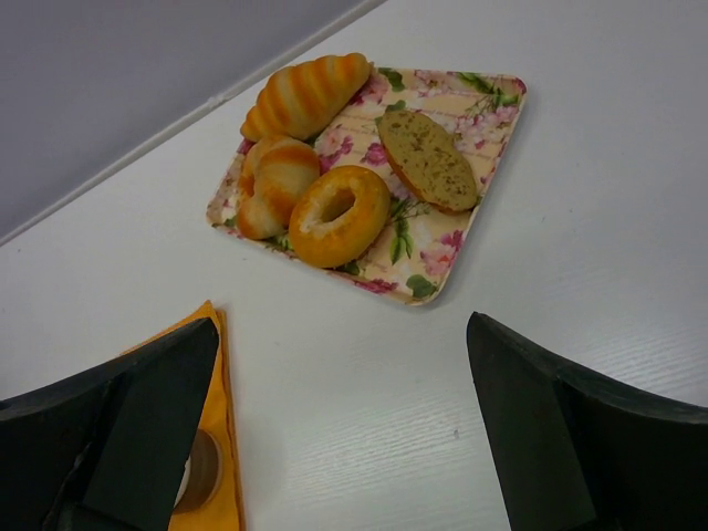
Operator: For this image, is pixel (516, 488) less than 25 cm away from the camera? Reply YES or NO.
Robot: YES
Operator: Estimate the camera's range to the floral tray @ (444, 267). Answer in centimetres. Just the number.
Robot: 34.5
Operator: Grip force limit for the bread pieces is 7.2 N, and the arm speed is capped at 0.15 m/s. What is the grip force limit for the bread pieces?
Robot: 7.2 N
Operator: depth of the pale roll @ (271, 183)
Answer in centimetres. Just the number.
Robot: 40.2
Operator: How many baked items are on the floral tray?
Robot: There are four baked items on the tray.
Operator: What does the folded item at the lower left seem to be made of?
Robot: Cloth or fabric
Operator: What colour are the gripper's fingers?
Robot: The gripper's fingers are black.
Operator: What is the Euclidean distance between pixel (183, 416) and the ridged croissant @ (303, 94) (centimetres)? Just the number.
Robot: 37.3
